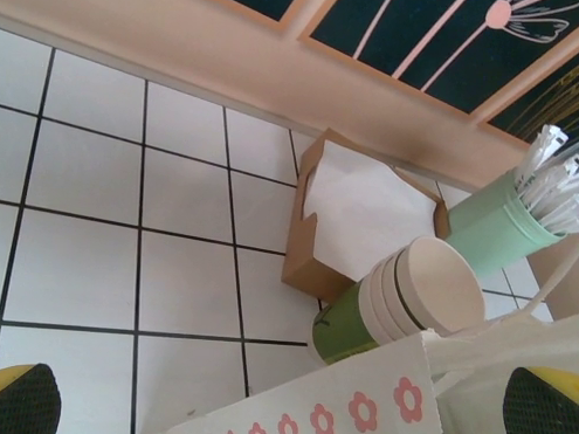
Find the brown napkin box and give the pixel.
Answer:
(307, 257)

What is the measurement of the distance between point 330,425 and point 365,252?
0.36 metres

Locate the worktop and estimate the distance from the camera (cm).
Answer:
(78, 252), 38.2 cm

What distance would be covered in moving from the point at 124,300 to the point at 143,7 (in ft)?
1.04

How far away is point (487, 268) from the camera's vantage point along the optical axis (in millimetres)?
622

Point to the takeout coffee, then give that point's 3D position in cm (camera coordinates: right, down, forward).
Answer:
[353,328], at (5.6, 9.6, 40.3)

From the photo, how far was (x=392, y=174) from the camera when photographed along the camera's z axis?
23.99 inches

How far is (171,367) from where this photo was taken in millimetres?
377

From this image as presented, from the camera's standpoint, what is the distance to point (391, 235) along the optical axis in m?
0.57

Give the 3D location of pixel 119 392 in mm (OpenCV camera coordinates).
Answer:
(-129, 133, 345)

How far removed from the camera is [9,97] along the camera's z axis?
41.7 cm

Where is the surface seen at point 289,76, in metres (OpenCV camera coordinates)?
(0.000, -0.183, 0.605)

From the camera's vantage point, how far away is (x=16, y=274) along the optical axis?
34.5cm

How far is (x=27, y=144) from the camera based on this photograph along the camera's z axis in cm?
40.4

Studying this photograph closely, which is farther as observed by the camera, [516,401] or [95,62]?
[95,62]

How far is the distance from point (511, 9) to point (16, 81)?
56.2cm

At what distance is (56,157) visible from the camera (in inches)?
16.31

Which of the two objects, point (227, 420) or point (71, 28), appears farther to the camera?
point (71, 28)

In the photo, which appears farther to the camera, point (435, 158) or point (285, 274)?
point (435, 158)

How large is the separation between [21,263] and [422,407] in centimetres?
32.6
